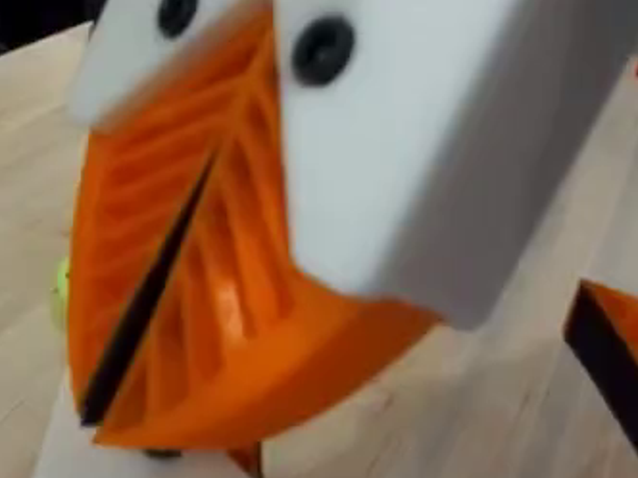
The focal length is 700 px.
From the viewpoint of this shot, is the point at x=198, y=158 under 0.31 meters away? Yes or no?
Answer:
yes
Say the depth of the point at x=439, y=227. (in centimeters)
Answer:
Approximately 10.2 centimeters.
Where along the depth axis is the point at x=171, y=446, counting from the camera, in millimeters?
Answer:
Roughly 129 millimeters.
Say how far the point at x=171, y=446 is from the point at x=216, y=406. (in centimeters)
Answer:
Best guess: 1.7 centimeters.
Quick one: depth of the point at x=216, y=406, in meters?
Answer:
The depth is 0.120 meters.
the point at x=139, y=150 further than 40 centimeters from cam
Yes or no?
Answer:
no
